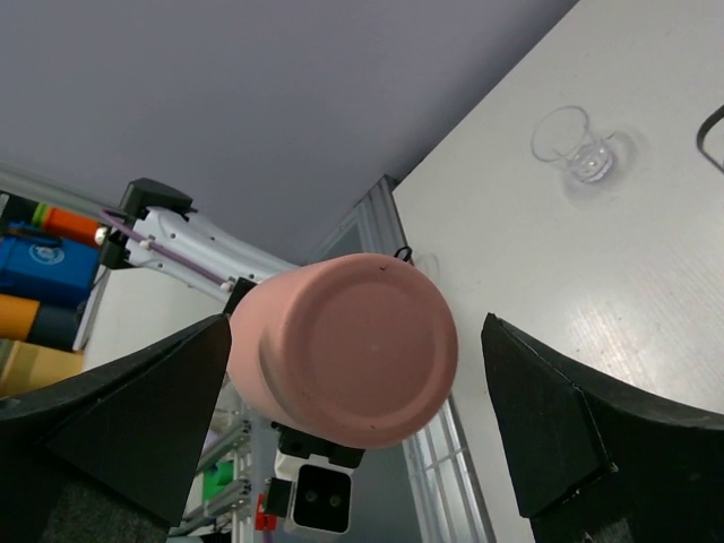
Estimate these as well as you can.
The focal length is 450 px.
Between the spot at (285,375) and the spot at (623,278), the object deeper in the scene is the spot at (623,278).
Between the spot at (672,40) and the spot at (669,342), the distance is 0.327 meters.
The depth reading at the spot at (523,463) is 0.107 meters.
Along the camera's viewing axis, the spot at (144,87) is 0.624 meters out.
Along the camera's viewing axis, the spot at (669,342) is 0.387 meters out.
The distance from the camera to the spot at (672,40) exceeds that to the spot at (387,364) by 0.331 meters.
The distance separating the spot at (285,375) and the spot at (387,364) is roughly 0.032 meters.
